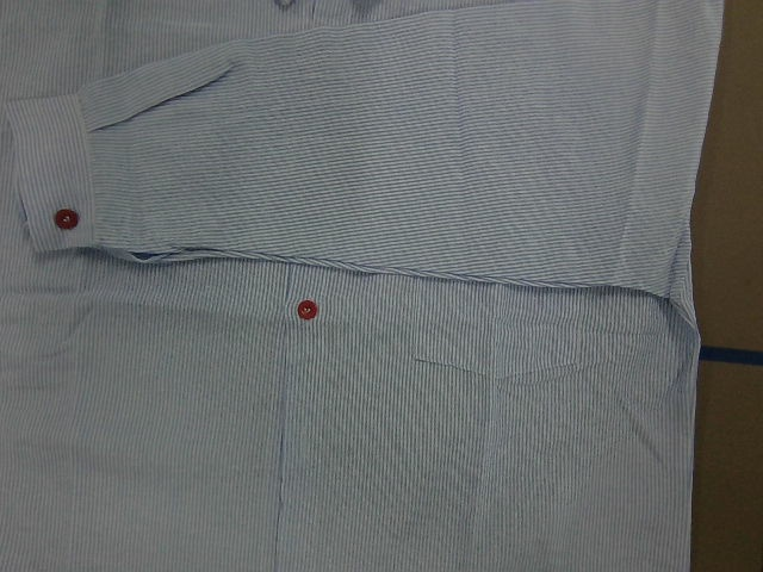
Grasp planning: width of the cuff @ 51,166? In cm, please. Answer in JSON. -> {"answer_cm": 4.9}
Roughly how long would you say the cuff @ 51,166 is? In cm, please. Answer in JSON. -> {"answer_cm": 10.1}
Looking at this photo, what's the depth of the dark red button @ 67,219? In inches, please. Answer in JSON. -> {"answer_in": 14.1}
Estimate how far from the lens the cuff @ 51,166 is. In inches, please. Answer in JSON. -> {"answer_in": 14.2}
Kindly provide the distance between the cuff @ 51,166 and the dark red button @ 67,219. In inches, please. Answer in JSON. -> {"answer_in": 1.5}
